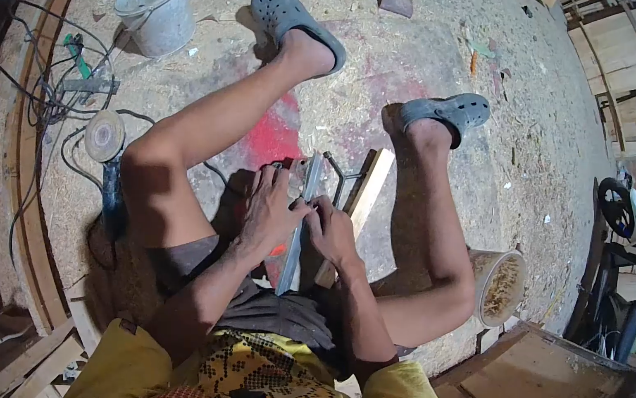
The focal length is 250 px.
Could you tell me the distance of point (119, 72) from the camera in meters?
0.456

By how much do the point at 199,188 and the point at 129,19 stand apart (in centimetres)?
43.8

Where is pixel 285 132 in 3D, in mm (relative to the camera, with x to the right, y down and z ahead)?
(-74, -153, 570)

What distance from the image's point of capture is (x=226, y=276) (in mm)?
342

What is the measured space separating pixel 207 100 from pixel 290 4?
0.978 feet

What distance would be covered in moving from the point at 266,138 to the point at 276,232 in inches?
10.42

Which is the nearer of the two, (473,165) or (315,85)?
(315,85)

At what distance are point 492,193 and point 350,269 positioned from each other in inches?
22.98

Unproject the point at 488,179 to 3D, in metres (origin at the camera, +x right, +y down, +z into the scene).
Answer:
(0.553, -0.061, 0.684)

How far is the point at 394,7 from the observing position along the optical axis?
588 mm

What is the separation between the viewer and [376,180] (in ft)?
1.897

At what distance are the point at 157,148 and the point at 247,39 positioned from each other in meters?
0.392

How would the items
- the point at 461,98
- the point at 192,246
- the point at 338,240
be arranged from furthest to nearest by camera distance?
the point at 461,98 > the point at 338,240 > the point at 192,246

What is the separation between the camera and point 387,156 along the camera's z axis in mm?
578

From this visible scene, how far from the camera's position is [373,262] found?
0.612 m

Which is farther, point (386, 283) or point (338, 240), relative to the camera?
point (386, 283)

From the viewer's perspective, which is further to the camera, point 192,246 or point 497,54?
point 497,54

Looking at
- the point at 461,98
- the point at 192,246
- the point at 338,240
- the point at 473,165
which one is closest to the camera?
the point at 192,246

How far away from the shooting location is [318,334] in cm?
44.1

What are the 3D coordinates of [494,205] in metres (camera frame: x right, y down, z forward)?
(0.580, 0.023, 0.687)

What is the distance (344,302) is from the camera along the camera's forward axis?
44.9 cm

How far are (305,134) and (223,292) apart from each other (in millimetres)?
389

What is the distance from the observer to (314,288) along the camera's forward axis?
0.561m
